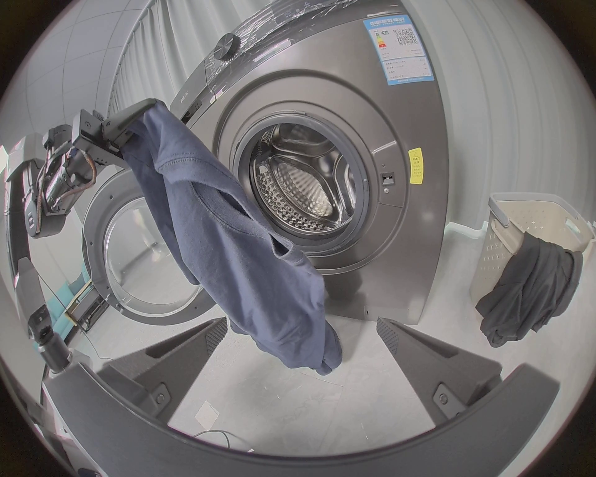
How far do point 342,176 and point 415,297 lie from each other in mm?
434

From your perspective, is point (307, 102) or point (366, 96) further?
point (307, 102)

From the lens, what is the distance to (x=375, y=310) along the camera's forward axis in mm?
420

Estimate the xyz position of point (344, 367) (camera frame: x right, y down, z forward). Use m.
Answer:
(0.136, 0.386, 0.389)

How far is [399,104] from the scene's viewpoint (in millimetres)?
158

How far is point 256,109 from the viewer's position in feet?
0.831

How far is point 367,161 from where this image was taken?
23.3 centimetres

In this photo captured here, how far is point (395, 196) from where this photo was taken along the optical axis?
0.240 meters

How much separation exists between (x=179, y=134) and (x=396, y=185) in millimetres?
295

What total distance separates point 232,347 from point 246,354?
79 mm

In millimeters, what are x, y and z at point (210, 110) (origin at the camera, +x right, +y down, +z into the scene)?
(-198, -287, 274)

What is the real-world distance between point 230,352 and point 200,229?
2.016ft

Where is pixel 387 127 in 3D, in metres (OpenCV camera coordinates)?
(0.127, -0.159, 0.186)

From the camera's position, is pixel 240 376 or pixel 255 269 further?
pixel 240 376

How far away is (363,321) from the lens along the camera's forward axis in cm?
49.4

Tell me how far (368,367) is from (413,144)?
1.783ft

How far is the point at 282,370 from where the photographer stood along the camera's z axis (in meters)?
0.436

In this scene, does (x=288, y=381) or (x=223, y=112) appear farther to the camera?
(x=288, y=381)

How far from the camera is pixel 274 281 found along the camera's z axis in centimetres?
24.6

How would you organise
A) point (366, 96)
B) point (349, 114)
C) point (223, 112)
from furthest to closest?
1. point (223, 112)
2. point (349, 114)
3. point (366, 96)

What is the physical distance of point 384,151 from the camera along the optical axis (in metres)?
0.210

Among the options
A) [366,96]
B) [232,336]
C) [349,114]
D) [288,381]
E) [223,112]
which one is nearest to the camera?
[366,96]

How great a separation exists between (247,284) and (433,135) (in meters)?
0.338
